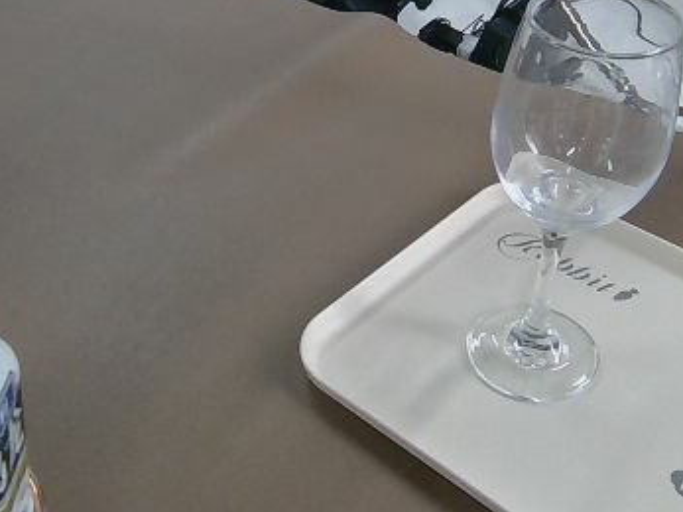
**Question:** What is the distance between the camera and the point at (123, 302) in mm? A rough figure will do. Return JSON.
**Answer:** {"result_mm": 519}

**Question:** does the camera sit more than 500 millimeters from the point at (455, 186)
Return JSON.
**Answer:** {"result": true}

**Question:** Looking at this photo, what's the depth of the point at (652, 327) in mm? A rough figure will do. Return JSON.
**Answer:** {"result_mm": 505}

**Question:** the point at (85, 14) vs the point at (128, 219), which is further away
Return JSON.
**Answer:** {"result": "point at (85, 14)"}

**Question:** Report the depth value at the point at (63, 46). Use mm. A rough figure will do. Return JSON.
**Answer:** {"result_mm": 743}

**Question:** Camera distance of the point at (168, 10) in mm? A rough figure will do. Return JSON.
**Answer:** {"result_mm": 794}

